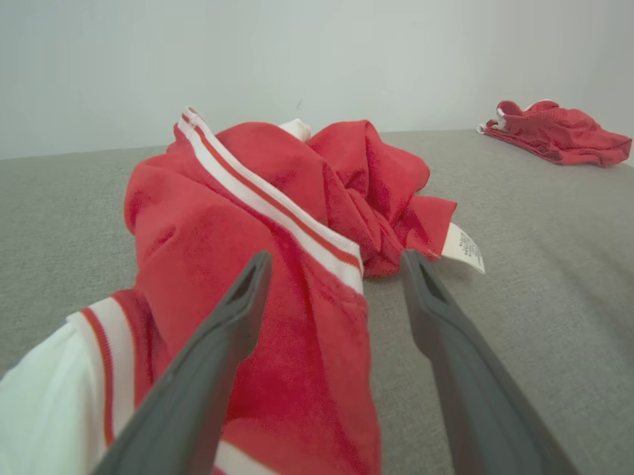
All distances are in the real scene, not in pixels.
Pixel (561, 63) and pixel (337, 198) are 83.4 cm apart.
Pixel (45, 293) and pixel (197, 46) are 41.4 cm apart.
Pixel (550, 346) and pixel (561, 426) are 4.8 cm apart.
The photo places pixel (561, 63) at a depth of 68.8 cm.
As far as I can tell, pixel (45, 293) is 19.0 cm from the camera.
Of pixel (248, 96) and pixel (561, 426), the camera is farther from pixel (248, 96).
